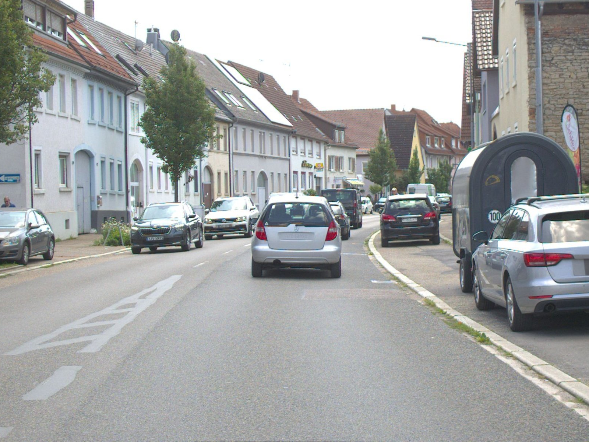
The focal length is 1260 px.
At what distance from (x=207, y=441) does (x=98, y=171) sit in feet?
147

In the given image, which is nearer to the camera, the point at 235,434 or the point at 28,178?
the point at 235,434

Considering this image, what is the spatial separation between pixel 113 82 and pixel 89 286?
33.0 m

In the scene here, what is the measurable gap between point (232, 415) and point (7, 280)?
56.4 feet

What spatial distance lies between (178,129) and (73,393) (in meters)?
44.9

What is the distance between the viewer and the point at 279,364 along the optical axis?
11342mm

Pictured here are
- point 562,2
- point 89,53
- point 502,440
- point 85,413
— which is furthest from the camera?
point 89,53

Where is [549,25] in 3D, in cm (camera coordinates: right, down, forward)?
(647, -492, 3217)

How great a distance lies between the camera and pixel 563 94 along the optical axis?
1466 inches

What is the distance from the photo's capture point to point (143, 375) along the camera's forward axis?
10.7m

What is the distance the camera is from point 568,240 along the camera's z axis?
13.3 meters

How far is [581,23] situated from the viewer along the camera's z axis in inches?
1461

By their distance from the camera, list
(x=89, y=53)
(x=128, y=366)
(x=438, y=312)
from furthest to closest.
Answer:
(x=89, y=53), (x=438, y=312), (x=128, y=366)

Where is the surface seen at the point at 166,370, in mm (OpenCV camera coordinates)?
(-1098, 1272, 10812)

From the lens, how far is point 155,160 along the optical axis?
62.2 m

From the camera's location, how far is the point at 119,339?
13325 mm

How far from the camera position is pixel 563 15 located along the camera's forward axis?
37150 mm

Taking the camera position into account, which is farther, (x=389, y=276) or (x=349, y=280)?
(x=389, y=276)

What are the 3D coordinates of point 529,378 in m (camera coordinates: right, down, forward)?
(1.96, 1.31, 10.56)

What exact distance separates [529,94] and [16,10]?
16.7 m

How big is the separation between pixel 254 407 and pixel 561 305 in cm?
540

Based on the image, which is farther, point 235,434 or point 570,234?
point 570,234

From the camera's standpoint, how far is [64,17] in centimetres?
4811
